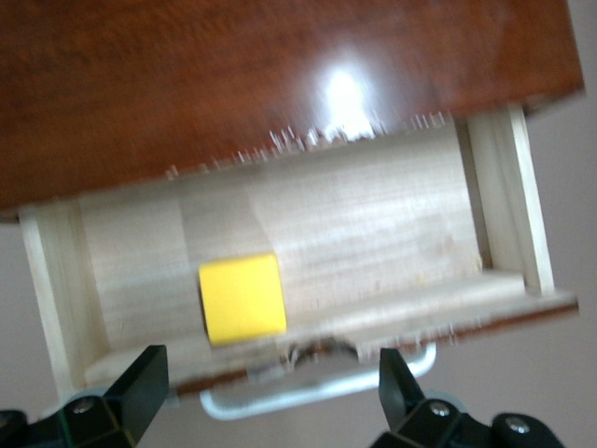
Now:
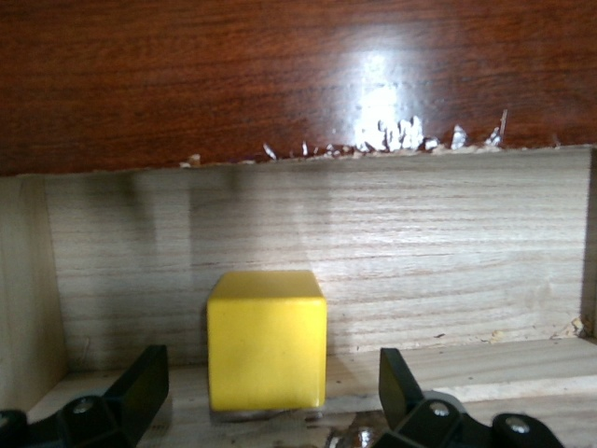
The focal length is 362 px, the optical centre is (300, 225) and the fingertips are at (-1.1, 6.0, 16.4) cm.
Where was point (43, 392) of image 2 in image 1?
[93, 361]
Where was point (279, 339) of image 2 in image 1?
[248, 289]
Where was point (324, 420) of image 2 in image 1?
[288, 339]
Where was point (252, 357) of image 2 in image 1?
[232, 304]
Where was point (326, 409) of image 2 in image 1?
[290, 336]
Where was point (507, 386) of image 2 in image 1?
[418, 303]
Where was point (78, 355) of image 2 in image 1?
[116, 335]
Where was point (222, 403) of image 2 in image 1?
[216, 338]
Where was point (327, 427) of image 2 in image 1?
[290, 343]
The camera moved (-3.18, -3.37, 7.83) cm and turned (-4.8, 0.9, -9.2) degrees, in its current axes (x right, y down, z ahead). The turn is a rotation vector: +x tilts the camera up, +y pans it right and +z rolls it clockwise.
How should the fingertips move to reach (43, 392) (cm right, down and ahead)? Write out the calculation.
Same point in image 1: (93, 361)
Lens distortion: small
Corrected for the turn = (93, 361) rotated by (4.8, -0.9, 9.2) degrees = (74, 294)
Disparity in y = 294 - 392 = -98 px
Pixels from centre = 294 - 225 = 69 px
Depth = (focal length * move down - pixels from centre * move ahead) / disparity = (362 * (-3.37) - 69 * 7.83) / (-98) = (-1219.94 - 540.27) / (-98) = -1760.21 / (-98) = 18.0 cm
Right of the camera ~ -13.0 cm
Down from the camera ~ 8.4 cm
From the fingertips = (right, down, depth) - fingertips = (-13.0, 8.4, 18.0) - (-1.1, 6.0, 16.4) = (-11.9, 2.4, 1.6) cm
If I closed now, would that point be between the fingertips? no
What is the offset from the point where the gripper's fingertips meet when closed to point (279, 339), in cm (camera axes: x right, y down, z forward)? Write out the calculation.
Same point in image 1: (248, 289)
Lens distortion: small
Corrected for the turn = (248, 289) rotated by (4.8, -0.9, 9.2) degrees = (236, 249)
Disparity in y = 249 - 339 = -90 px
Pixels from centre = 249 - 225 = 24 px
Depth = (focal length * move down - pixels from centre * move ahead) / disparity = (362 * (-3.37) - 24 * 7.83) / (-90) = (-1219.94 - 187.92) / (-90) = -1407.86 / (-90) = 15.6 cm
Right of the camera = (x - centre x) * depth / focal length = (279 - 300) * 15.6 / 362 = -0.9 cm
Down from the camera = (y - centre y) * depth / focal length = (339 - 225) * 15.6 / 362 = 4.9 cm
From the fingertips = (right, down, depth) - fingertips = (-0.9, 4.9, 15.6) - (-1.1, 6.0, 16.4) = (0.2, -1.1, -0.8) cm
If I closed now, would that point be between the fingertips? maybe
